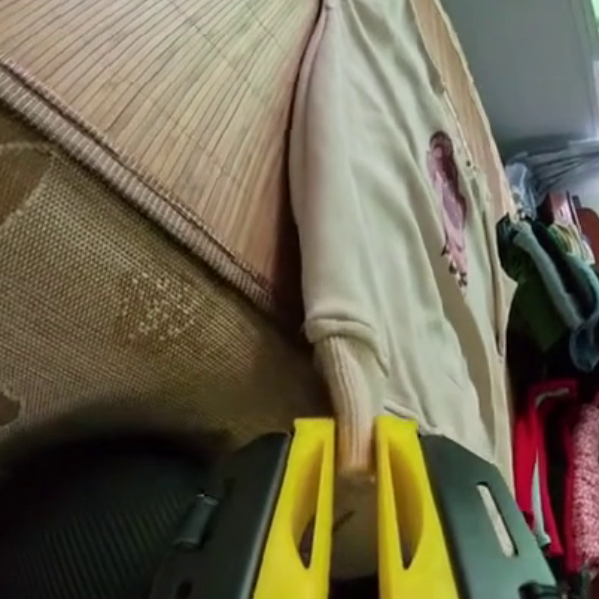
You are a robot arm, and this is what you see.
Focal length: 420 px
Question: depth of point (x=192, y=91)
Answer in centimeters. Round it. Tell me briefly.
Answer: About 18 centimetres from the camera.

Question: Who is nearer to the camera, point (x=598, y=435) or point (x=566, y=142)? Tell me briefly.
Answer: Point (x=598, y=435) is closer.

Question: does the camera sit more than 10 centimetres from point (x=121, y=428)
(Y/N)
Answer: Y

